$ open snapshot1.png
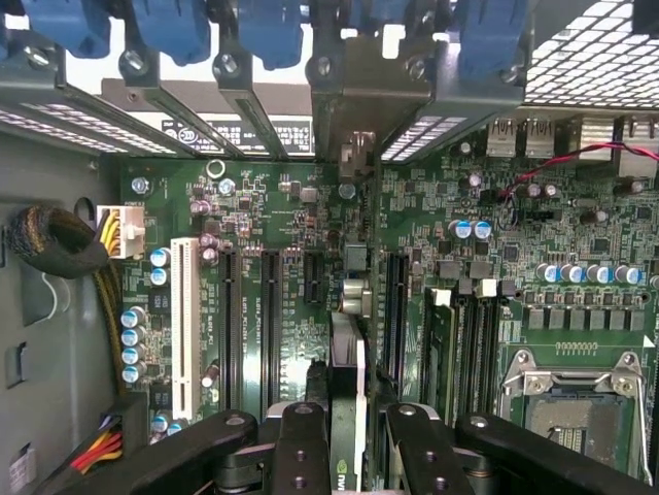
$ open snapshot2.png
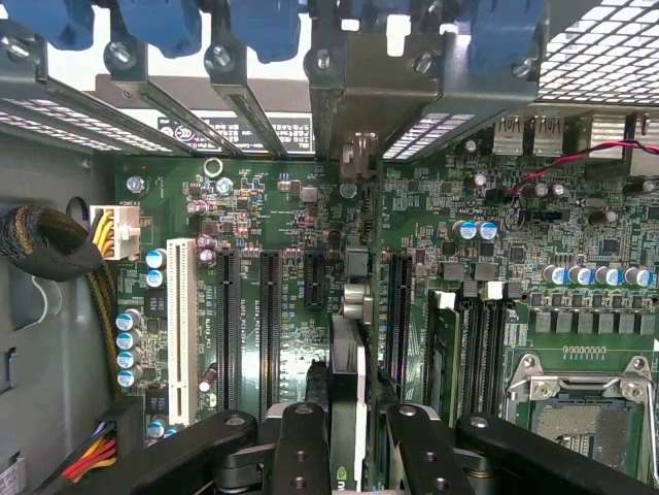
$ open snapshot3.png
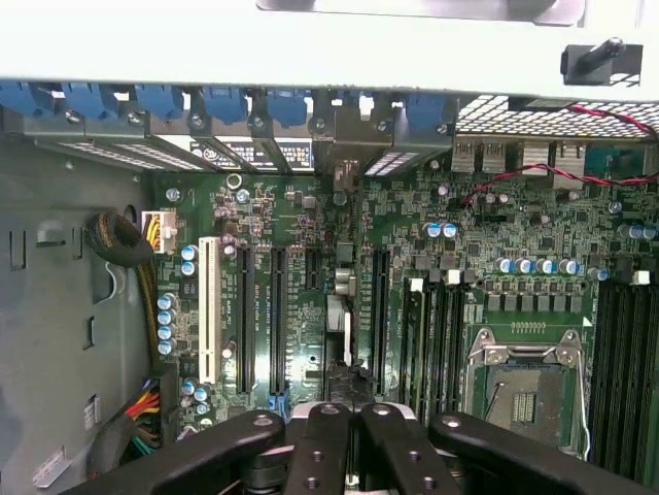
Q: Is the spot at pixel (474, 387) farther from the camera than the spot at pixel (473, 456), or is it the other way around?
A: the spot at pixel (474, 387)
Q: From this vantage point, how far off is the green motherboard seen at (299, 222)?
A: about 0.25 m
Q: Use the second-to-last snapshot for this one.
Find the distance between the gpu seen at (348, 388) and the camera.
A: about 0.13 m
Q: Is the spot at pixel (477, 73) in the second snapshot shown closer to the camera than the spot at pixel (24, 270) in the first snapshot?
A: yes
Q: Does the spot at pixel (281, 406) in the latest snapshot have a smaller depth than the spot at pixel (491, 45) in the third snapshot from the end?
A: no
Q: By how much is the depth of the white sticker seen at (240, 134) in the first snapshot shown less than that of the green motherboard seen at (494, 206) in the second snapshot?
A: 0.05 m
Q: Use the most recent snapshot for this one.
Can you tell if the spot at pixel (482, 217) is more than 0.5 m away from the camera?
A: no
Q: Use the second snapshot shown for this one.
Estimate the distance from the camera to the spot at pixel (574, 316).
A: about 0.20 m
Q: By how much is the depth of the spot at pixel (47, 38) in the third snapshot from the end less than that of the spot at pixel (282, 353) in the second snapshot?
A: 0.11 m
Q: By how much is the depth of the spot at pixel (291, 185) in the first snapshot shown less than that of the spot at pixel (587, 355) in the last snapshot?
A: 0.06 m
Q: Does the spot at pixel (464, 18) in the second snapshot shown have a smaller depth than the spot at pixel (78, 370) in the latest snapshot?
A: yes
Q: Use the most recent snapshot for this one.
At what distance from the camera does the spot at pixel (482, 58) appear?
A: about 0.09 m
